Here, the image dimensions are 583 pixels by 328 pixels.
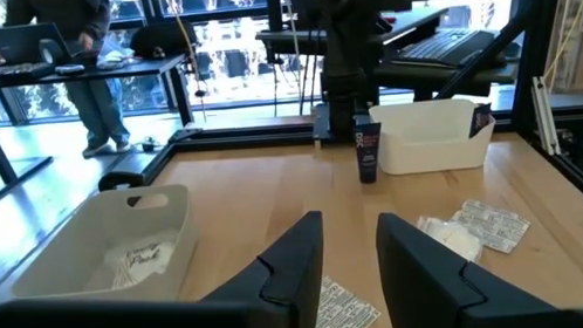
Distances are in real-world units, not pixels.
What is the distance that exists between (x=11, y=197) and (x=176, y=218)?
8.720ft

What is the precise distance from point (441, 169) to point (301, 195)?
0.244 meters

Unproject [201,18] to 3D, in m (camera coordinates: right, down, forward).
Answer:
(-0.726, -1.188, 3.119)

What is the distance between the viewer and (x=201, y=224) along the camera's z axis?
585mm

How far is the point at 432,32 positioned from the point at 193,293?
1.235 m

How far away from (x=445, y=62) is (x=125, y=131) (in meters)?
2.497

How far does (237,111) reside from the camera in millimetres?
3288

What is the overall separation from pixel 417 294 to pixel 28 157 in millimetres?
3767

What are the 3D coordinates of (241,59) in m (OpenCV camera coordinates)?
(-0.416, -0.886, 3.229)

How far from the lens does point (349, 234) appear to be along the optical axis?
0.519 m

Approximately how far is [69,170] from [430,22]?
2689 mm

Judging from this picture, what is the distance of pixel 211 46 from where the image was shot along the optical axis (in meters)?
3.204

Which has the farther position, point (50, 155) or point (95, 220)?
point (50, 155)

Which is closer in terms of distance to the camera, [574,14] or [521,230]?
[521,230]

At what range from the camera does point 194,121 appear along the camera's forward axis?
2.495 m

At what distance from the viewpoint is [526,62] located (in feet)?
2.212

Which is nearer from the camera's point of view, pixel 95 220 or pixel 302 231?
pixel 302 231

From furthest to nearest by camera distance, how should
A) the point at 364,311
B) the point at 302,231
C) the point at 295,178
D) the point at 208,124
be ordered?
the point at 208,124 > the point at 295,178 > the point at 364,311 > the point at 302,231

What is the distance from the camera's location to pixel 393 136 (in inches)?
23.78

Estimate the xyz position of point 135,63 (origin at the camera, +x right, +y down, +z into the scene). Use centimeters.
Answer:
(-83.8, -53.9, 207.9)

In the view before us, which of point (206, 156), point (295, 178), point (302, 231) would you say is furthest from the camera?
point (206, 156)

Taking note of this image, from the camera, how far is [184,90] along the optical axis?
2305 millimetres

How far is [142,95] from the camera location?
3401 mm
